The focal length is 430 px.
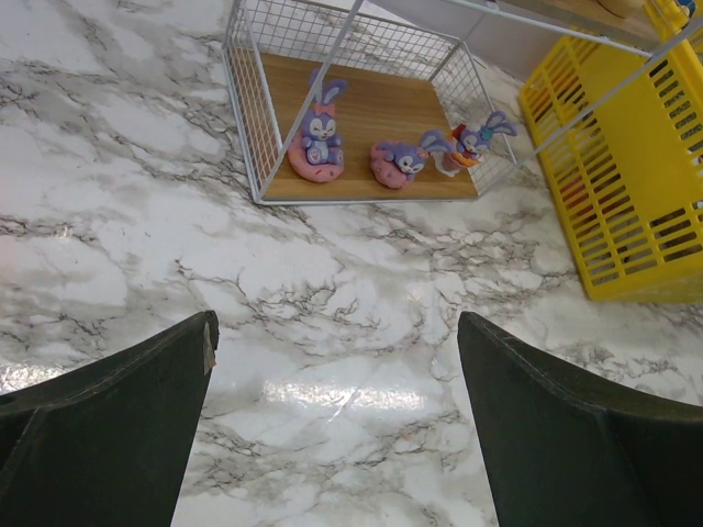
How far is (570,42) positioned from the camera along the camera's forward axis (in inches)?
24.40

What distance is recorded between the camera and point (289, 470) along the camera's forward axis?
34.0 centimetres

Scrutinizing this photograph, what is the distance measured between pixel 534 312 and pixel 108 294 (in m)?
0.47

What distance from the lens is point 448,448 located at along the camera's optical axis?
411 mm

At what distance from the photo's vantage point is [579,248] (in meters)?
0.61

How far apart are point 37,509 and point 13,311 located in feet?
0.97

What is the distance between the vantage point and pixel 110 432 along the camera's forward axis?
8.8 centimetres

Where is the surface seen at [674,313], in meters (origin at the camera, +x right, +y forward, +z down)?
(0.519, 0.689, 0.072)

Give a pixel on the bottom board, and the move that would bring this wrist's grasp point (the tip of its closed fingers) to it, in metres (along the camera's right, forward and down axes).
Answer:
(374, 143), offset (0.029, 0.353, -0.165)

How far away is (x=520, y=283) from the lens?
547 millimetres

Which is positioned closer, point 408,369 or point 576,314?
point 408,369

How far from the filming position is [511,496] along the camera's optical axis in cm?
10.0

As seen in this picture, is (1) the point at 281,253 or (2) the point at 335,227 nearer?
(1) the point at 281,253

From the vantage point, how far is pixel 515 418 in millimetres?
96

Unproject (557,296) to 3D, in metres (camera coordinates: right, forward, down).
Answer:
(0.271, 0.570, 0.037)

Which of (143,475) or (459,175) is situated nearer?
(143,475)

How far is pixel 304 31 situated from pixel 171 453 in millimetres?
560

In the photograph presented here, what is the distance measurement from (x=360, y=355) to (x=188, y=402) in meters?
0.29
